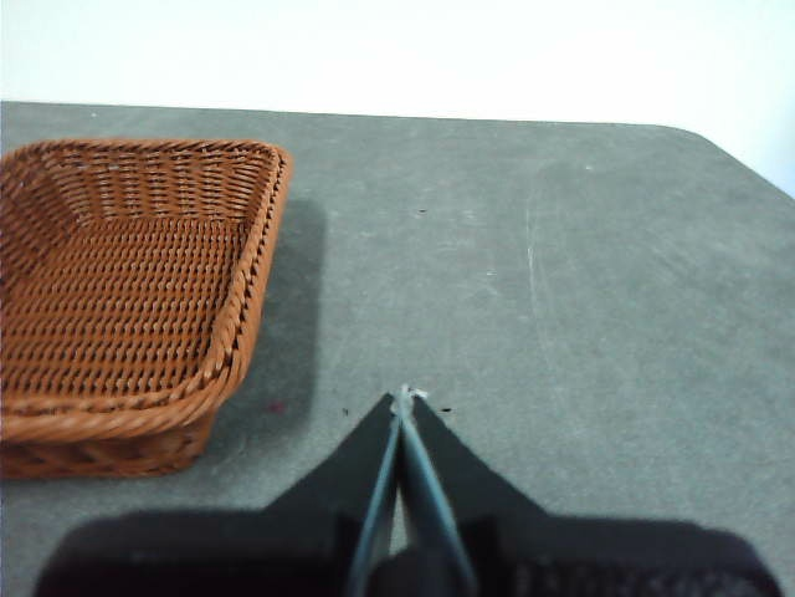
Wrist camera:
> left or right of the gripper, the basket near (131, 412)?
Left.
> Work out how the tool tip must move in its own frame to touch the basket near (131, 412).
103 mm left, then 43 mm down, then 75 mm forward.
